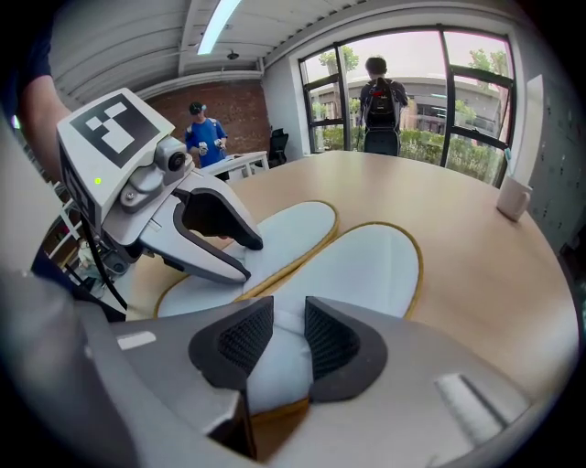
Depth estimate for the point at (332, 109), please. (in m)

2.071 m.

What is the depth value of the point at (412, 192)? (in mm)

The depth is 232 mm.

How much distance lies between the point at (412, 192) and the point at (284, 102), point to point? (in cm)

Estimated: 343.5 cm.

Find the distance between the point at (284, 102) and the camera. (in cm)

Roughly 236.0 cm.

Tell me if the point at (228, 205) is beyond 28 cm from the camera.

no

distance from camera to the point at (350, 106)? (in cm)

About 181.3 cm from the camera.

